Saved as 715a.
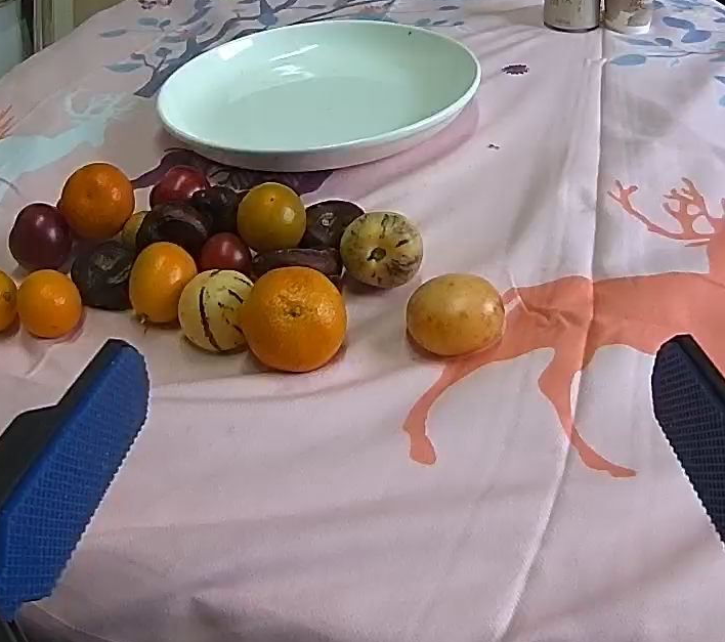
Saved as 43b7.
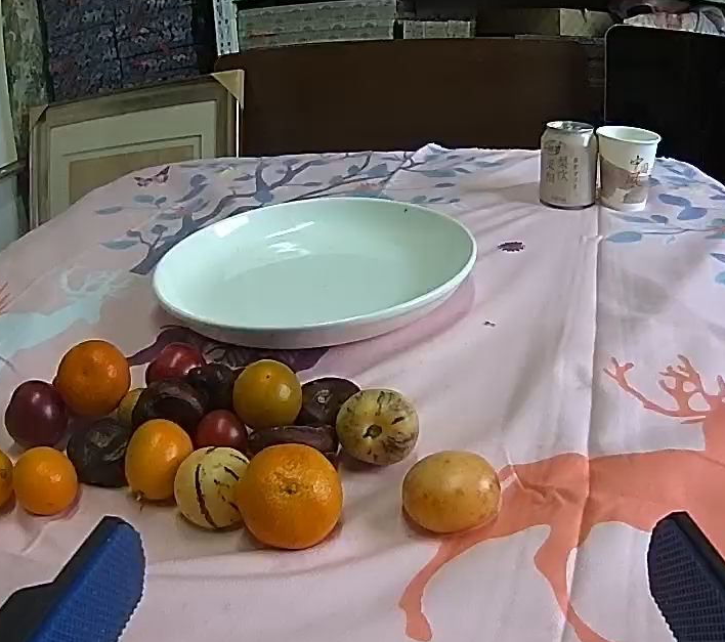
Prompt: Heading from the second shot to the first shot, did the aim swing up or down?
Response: down

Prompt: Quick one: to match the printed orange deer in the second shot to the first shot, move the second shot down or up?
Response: up

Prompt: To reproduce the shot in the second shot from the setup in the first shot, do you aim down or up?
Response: up

